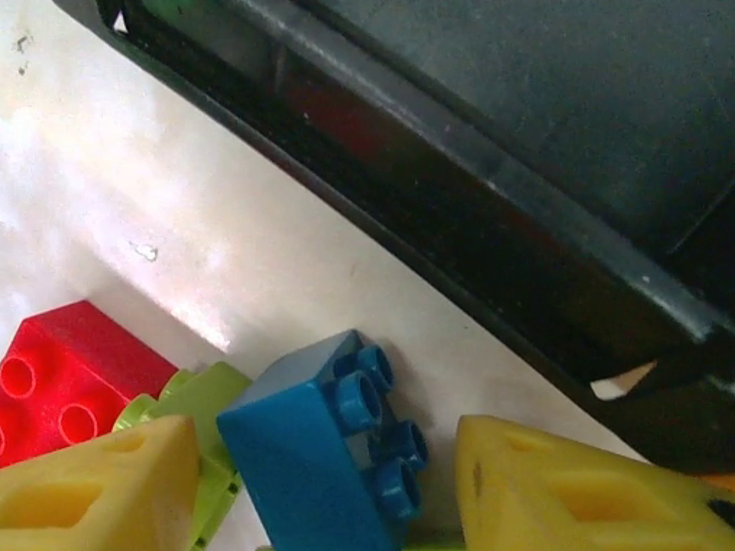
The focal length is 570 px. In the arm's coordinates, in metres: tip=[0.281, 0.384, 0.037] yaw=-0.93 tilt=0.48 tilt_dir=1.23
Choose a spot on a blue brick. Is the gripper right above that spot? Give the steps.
Blue brick: pixel (323, 454)
Going straight down, the gripper lands at: (326, 443)
Offset right in the picture ≈ 0.001 m
Offset up in the picture ≈ 0.001 m
Picture right, in the arm's axes = (cos(yaw), sin(yaw)) = (cos(-0.93), sin(-0.93)) = (0.598, -0.802)
Picture up, in the arm's axes = (-sin(yaw), cos(yaw)) = (0.802, 0.598)
Move = offset right * picture right + offset up * picture up = 0.001 * (0.598, -0.802) + 0.001 * (0.802, 0.598) = (0.001, 0.000) m
Goal = tip + move = (0.281, 0.384) + (0.001, 0.000) = (0.282, 0.384) m
Distance to move = sqrt(0.001^2 + 0.000^2) = 0.001 m
Lined up (within 0.02 m)? 0.001 < 0.02, so yes
